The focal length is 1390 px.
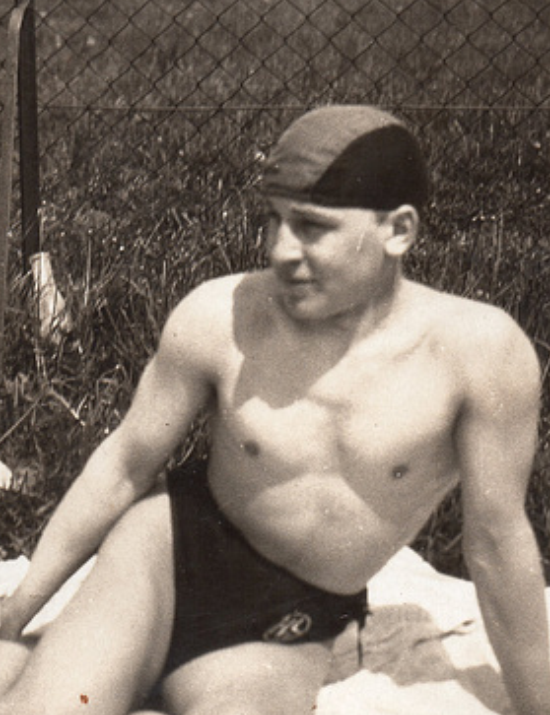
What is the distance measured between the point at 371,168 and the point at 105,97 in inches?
72.0

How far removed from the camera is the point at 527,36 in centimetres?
318

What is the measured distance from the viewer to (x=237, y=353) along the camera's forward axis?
1.83 m

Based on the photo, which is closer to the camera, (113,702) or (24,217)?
(113,702)

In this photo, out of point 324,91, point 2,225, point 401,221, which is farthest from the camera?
point 324,91

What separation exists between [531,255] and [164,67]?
1.20m

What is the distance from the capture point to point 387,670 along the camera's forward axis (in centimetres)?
205

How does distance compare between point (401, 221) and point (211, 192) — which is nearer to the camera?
point (401, 221)

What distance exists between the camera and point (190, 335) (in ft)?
6.05

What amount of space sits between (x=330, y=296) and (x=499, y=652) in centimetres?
54

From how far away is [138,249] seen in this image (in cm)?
268

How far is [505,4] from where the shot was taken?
3.18 metres

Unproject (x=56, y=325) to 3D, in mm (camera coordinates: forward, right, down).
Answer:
(2617, -413, -60)

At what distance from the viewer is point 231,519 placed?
191cm

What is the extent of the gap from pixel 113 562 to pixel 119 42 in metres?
2.06

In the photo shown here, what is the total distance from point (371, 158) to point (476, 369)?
11.5 inches

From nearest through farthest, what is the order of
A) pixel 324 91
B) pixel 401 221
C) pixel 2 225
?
1. pixel 401 221
2. pixel 2 225
3. pixel 324 91

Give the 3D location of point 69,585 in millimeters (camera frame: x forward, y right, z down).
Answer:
(2260, -334, 372)

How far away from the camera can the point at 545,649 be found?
185cm

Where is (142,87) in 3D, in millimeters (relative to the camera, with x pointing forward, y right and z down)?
(3423, -325, -665)

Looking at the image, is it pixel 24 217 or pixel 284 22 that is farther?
pixel 284 22

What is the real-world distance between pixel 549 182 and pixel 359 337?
1250mm

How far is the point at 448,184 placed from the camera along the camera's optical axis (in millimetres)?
2842
